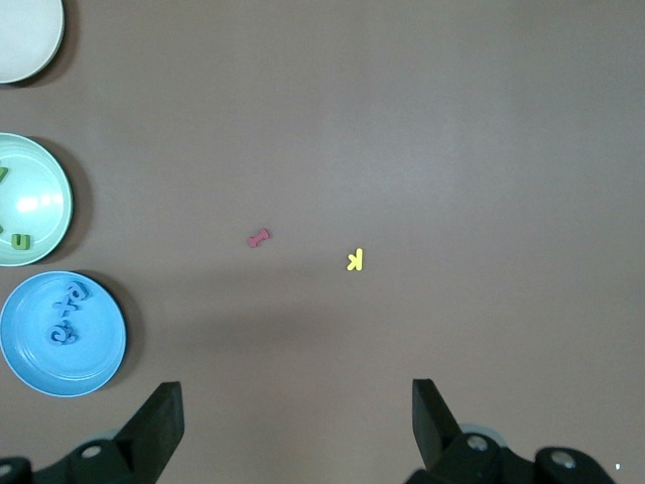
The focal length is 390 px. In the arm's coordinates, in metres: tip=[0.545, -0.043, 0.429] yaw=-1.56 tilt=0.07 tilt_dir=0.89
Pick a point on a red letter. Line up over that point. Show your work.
Red letter: at (259, 238)
Spot straight below the gripper: (329, 261)
Gap right in the picture: about -0.106 m
Gap up in the picture: about 0.037 m
Picture right, in the arm's axes = (cos(yaw), sin(yaw)) = (cos(-1.56), sin(-1.56)) = (0.011, -1.000)
Picture up, in the arm's axes = (-sin(yaw), cos(yaw)) = (1.000, 0.011)
Move = gap right * picture right + gap up * picture up = -0.106 * (0.011, -1.000) + 0.037 * (1.000, 0.011) = (0.036, 0.106) m
Target = tip + move = (0.545, -0.043) + (0.036, 0.106) = (0.581, 0.063) m
Length of the move = sqrt(0.036^2 + 0.106^2) = 0.112 m
Already lined up (within 0.02 m)? 0.112 >= 0.02, so no
